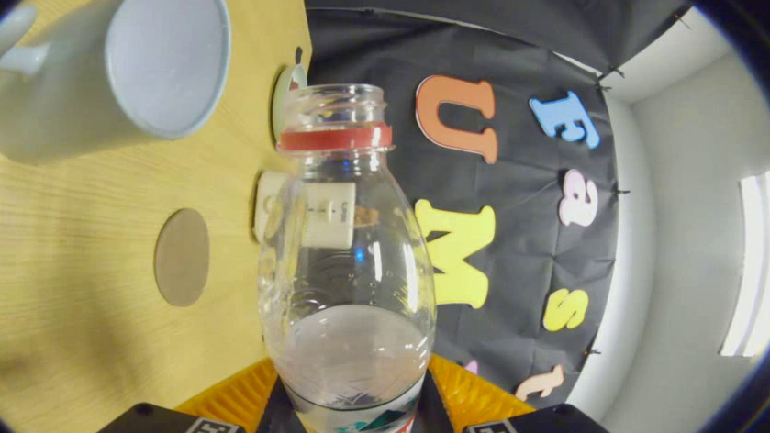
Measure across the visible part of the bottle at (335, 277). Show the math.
Physical size: about 5.6 cm
Opposite edges: (257, 282), (432, 271)
Size in pixels = sqrt((432 - 257)^2 + (282 - 271)^2) = 175 px
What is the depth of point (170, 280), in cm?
24.8
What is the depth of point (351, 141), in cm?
7.8
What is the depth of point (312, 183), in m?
0.08
